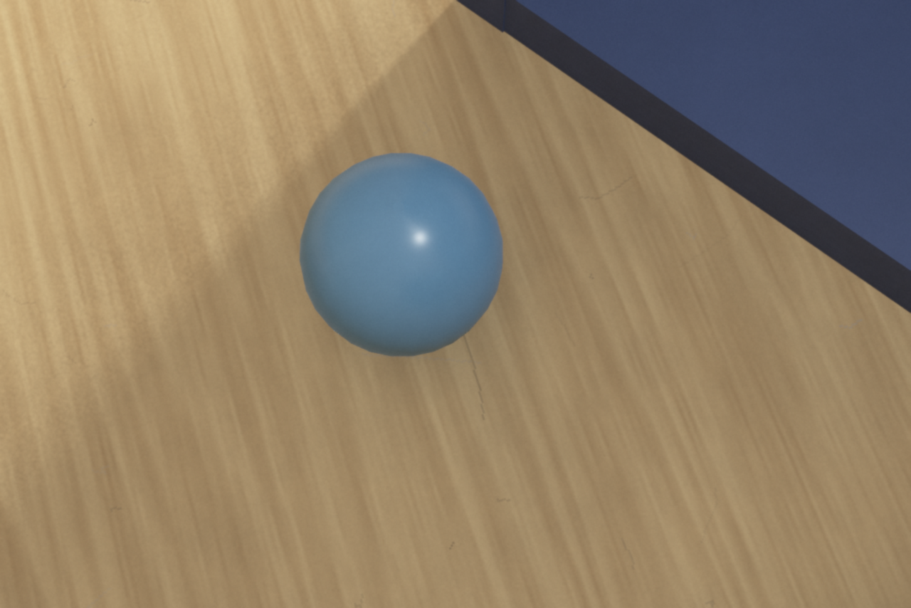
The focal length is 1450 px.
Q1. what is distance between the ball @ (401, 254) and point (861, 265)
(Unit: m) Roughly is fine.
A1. Approximately 0.11 m

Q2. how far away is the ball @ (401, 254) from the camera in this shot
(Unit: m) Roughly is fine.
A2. Approximately 0.29 m

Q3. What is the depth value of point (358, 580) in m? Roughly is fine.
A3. Approximately 0.30 m

